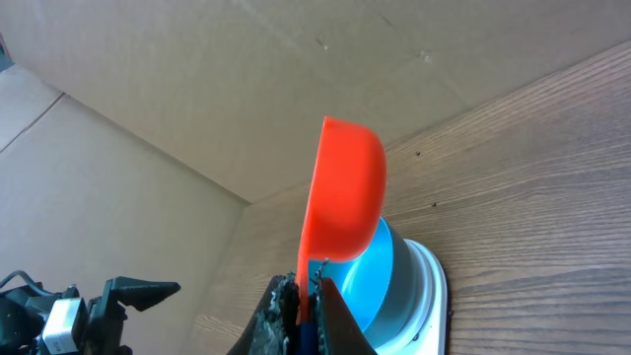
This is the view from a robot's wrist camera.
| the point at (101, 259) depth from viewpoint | 82.4 cm |
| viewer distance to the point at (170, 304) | 90.4 cm |
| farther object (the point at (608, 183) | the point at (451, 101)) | the point at (451, 101) |
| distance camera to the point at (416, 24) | 40.1 cm |
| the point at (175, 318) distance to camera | 91.6 cm |
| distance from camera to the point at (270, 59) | 52.1 cm |
